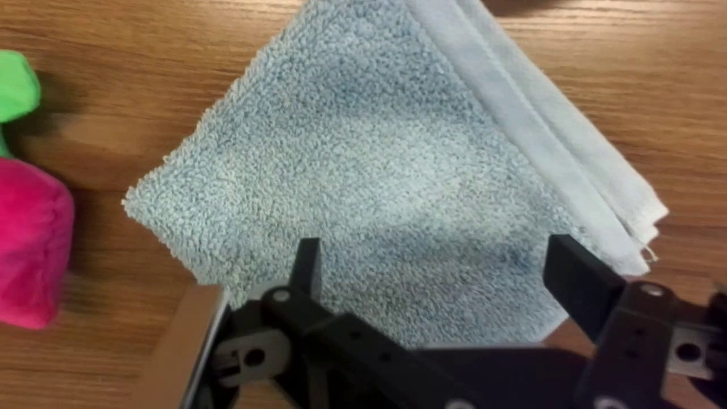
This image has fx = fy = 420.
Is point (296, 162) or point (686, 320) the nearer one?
point (686, 320)

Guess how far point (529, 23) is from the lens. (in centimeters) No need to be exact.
18 centimeters

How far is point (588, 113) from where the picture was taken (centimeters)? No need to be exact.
19 centimeters

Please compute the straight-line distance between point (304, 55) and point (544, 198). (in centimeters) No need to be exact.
13 centimeters

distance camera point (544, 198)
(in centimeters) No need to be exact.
19 centimeters

